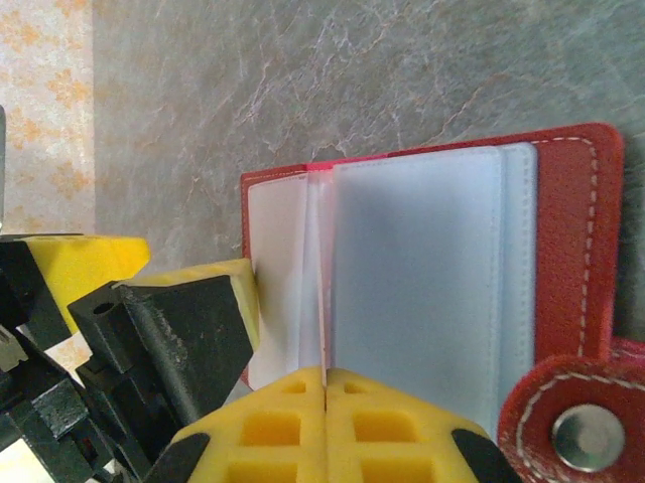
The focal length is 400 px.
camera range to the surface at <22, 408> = 11.6 cm
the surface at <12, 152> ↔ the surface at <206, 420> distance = 68.7 cm
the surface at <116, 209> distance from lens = 47.3 cm
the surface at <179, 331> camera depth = 12.8 cm
